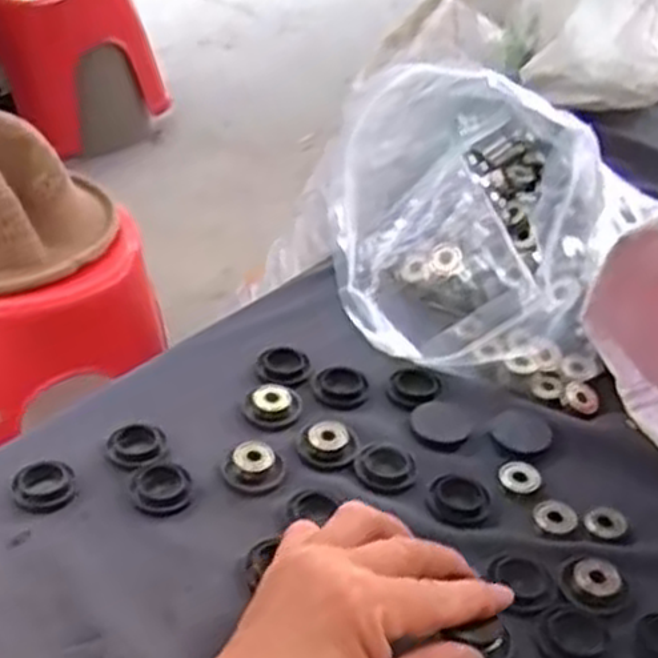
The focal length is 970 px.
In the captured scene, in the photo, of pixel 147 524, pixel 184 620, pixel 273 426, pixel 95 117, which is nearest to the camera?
pixel 184 620

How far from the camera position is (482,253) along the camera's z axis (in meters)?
0.637

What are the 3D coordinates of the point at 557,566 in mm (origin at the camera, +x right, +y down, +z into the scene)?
(112, 117, 477)

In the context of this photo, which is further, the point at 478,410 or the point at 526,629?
the point at 478,410

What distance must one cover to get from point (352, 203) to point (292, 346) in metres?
0.095

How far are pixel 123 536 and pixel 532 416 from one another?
0.242m

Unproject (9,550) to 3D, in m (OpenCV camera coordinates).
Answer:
(-0.154, 0.107, 0.458)

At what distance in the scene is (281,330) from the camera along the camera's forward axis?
0.610 m

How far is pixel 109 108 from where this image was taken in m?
1.890

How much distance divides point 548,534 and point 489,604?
10.8cm

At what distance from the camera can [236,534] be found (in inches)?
19.07

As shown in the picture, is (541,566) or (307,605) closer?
(307,605)

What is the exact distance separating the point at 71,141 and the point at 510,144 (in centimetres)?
141.4

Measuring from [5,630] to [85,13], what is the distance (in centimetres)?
149.5

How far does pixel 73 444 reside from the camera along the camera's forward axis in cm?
51.6

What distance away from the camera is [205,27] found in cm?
225.3

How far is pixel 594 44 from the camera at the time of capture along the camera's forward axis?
75.8cm

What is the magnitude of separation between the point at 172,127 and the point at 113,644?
5.273 ft

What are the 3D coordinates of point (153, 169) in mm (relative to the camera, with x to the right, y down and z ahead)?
(-321, -291, 1773)

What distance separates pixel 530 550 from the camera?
485 millimetres

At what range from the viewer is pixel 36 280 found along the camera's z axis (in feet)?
3.374

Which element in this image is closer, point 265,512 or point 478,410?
point 265,512

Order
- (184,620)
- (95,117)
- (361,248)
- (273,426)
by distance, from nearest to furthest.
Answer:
(184,620)
(273,426)
(361,248)
(95,117)
